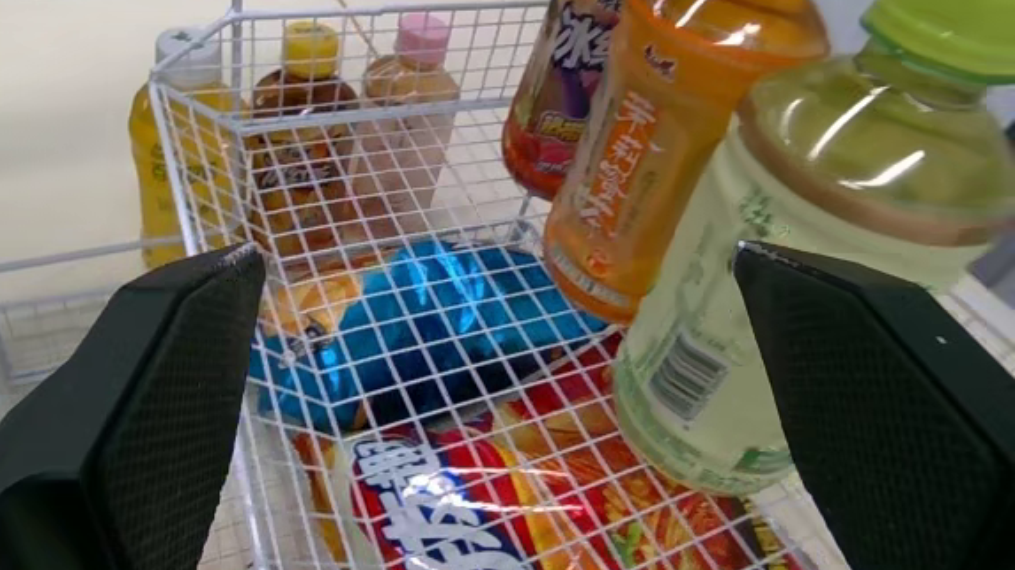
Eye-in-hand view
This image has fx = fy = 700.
1. Moving the pink cap at (x=422, y=36) horizontally to reach the yellow cap at (x=946, y=6): right or left?
right
2. Which way does the yellow cap at (x=946, y=6) need to move relative to the camera to reach the pink cap at (x=422, y=36), farther or closer?
farther
3. Is the pink cap at (x=422, y=36) less than 55 millimeters wide from edge to edge?
yes
